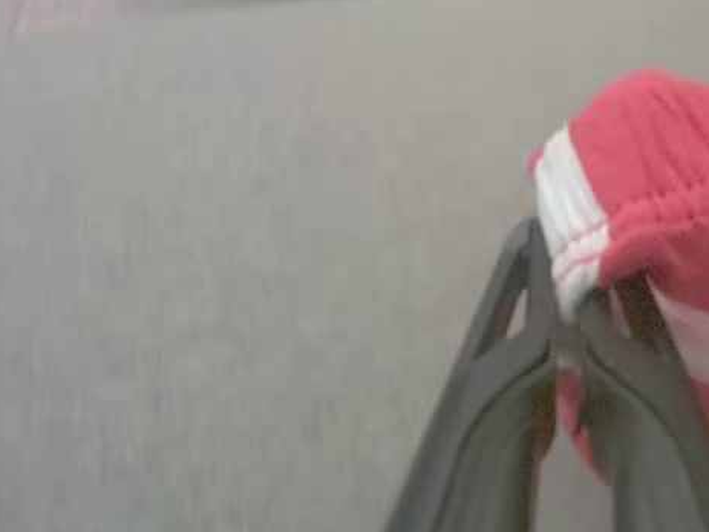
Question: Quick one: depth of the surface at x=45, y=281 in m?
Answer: 0.251 m

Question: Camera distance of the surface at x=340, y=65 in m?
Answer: 0.330 m

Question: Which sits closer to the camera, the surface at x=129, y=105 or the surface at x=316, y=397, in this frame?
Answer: the surface at x=316, y=397

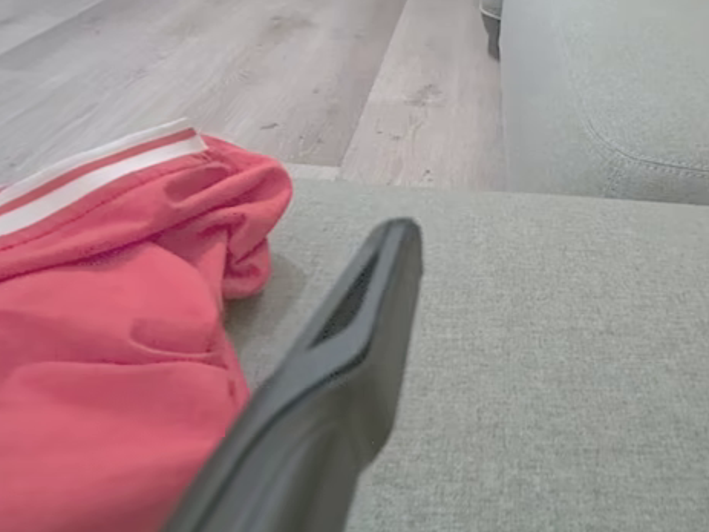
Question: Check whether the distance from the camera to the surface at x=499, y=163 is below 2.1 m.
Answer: yes

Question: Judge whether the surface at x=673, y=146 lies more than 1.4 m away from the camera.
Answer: no

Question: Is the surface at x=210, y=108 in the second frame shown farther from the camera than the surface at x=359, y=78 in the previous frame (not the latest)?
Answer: yes

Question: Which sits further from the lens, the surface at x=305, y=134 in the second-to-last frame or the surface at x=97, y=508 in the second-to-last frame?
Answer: the surface at x=305, y=134 in the second-to-last frame

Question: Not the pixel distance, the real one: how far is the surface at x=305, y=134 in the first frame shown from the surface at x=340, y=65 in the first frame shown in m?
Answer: 0.054 m

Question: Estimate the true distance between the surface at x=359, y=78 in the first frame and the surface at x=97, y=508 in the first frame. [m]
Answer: 0.189 m

